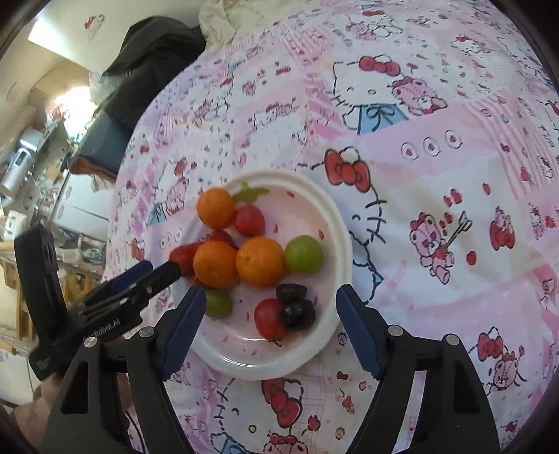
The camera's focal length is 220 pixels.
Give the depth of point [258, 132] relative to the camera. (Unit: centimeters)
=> It's 24.8 cm away.
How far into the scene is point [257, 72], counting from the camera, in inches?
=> It's roughly 12.1 in from the lens.
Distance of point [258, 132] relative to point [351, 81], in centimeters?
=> Estimated: 13.1 cm.
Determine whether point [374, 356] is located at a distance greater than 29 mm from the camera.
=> yes
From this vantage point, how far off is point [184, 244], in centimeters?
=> Maybe 24.4 cm.
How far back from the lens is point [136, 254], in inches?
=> 11.9 in or so.
